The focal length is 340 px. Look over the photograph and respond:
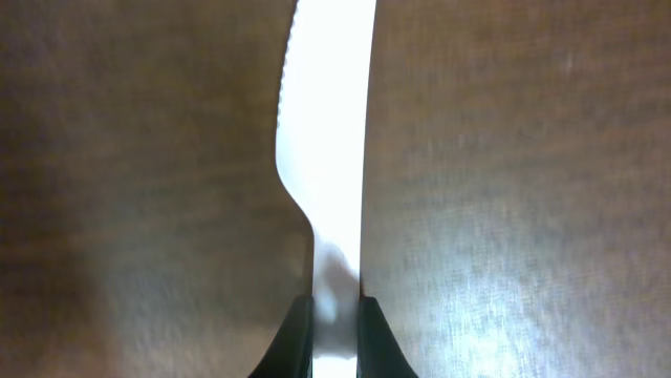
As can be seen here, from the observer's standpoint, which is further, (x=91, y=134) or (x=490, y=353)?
(x=490, y=353)

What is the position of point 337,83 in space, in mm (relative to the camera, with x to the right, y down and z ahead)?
(1, -26, 85)

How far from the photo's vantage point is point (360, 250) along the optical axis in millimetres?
94

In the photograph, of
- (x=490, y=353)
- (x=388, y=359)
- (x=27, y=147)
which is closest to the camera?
(x=388, y=359)

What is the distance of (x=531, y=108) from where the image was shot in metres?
0.090

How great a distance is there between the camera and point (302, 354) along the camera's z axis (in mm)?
64

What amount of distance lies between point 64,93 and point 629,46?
0.471 ft

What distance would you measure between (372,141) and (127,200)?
0.065 metres

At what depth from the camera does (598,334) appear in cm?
10.5

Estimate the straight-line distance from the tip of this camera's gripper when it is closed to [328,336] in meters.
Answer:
0.007

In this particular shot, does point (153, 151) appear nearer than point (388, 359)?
No

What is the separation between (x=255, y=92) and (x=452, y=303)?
8.1 cm

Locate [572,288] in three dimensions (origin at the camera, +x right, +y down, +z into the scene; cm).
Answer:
(7.3, 3.0, 10.2)

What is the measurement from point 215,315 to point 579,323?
0.360 feet

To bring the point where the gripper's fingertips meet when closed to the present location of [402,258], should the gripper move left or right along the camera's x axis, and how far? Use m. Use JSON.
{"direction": "right", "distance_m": 0.020}

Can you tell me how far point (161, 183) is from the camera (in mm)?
87

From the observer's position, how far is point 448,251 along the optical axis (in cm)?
9.6

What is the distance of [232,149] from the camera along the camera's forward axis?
87 mm

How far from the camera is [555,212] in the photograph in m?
0.096

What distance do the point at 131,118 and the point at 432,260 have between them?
0.288 ft

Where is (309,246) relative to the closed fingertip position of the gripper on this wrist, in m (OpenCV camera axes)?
(-0.006, -0.019, -0.002)

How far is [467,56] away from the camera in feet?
0.282

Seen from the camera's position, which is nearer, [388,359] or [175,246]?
[388,359]

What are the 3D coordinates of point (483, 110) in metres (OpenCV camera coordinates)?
(0.040, -0.020, 0.089)

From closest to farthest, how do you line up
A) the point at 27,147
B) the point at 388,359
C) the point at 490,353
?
the point at 388,359 < the point at 27,147 < the point at 490,353
